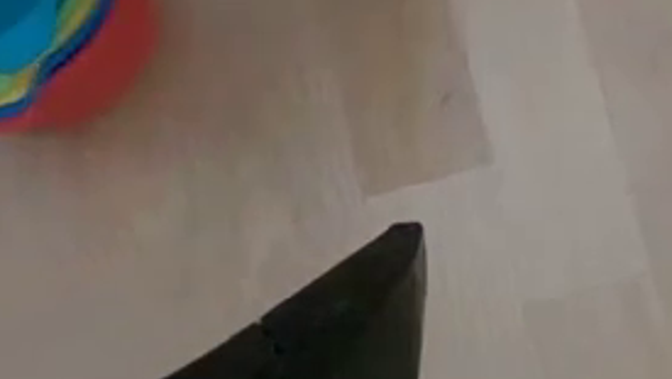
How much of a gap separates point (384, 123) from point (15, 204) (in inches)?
4.92

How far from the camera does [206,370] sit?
7.1 cm

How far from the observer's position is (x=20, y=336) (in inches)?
11.14

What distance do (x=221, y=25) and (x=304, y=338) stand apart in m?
0.234

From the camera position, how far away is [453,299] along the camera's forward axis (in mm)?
277

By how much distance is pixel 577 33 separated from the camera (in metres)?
0.287

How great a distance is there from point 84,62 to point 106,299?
82mm

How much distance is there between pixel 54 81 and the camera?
0.241 metres

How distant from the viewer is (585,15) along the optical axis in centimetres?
28.8

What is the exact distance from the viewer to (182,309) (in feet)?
0.923

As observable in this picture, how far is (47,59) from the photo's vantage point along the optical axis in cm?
23.3

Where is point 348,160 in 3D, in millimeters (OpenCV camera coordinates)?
(5, -11, 285)

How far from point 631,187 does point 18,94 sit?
0.654ft

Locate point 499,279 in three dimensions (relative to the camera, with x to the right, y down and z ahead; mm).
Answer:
(58, 32, 277)

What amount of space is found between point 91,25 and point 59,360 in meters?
0.111

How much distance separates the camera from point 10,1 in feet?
0.826

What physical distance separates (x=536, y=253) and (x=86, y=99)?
15.6cm

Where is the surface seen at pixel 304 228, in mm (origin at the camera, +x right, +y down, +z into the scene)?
(-10, 13, 283)
